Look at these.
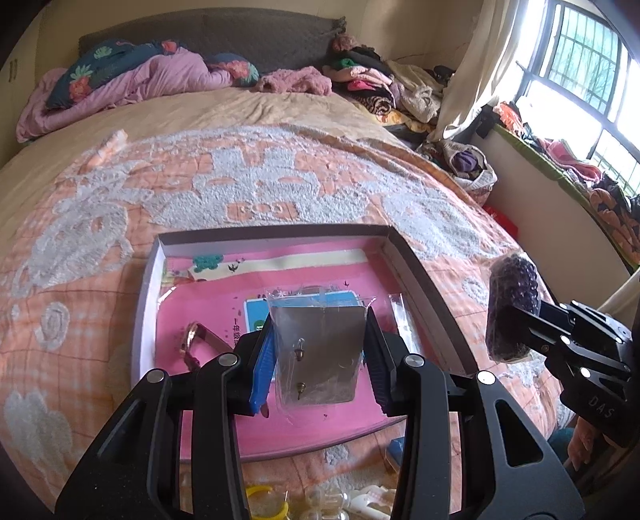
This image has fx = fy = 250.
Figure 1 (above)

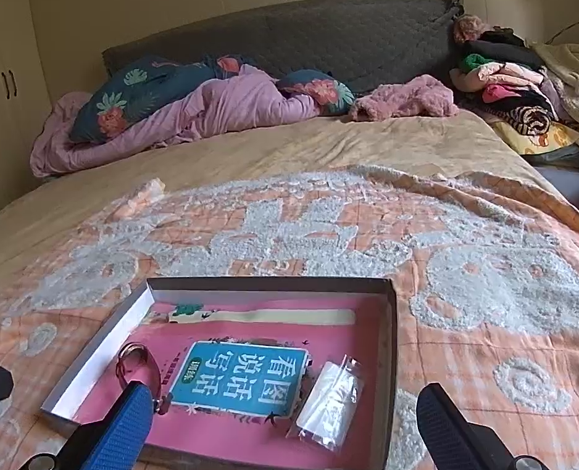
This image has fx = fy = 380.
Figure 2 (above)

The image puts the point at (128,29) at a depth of 214.8 cm.
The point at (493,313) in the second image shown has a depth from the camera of 36.2 cm.
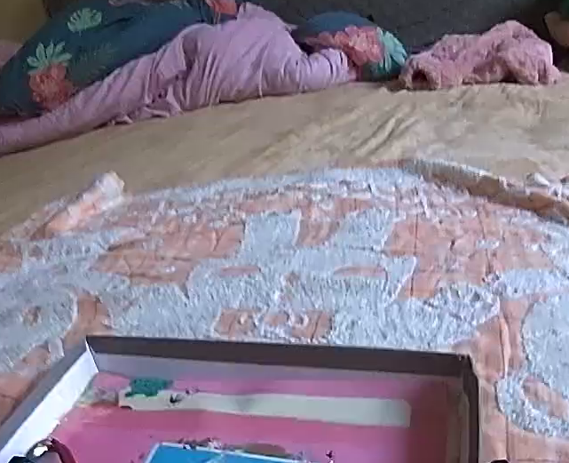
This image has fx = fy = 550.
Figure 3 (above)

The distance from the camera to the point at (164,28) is 154.6 cm.
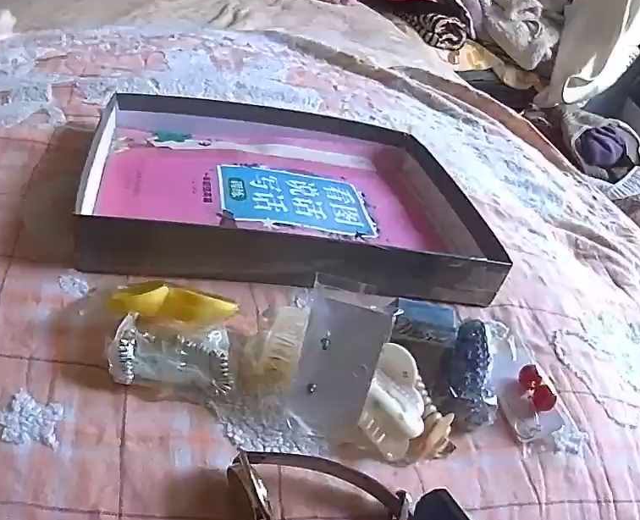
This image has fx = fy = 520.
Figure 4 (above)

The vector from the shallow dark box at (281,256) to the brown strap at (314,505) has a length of 15.1 cm.
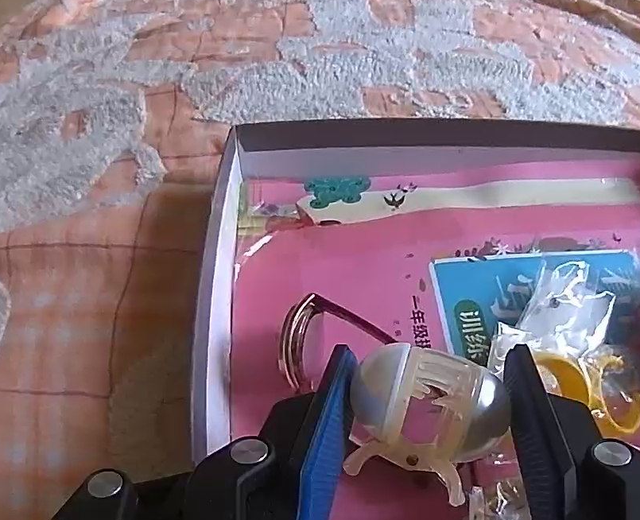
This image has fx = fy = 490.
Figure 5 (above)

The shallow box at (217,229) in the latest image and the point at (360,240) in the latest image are 7.3 cm apart.
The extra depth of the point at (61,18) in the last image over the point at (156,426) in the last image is 28.5 cm.
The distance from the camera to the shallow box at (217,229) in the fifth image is 21.6 cm.
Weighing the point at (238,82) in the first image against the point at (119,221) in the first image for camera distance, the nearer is the point at (119,221) in the first image.
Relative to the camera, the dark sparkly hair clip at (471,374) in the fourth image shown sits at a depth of 30.4 cm.
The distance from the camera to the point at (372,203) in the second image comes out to 66.5 cm.
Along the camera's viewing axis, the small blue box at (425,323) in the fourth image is 31.5 cm out.
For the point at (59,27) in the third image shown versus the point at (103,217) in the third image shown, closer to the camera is the point at (103,217) in the third image shown.
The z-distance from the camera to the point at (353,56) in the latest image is 38.5 cm.
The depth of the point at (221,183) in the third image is 84.4 cm.
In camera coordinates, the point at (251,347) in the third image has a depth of 38.7 cm.
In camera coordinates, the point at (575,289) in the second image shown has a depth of 35.8 cm.
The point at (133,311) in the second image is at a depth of 42.6 cm.
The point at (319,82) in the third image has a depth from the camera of 147.1 cm.
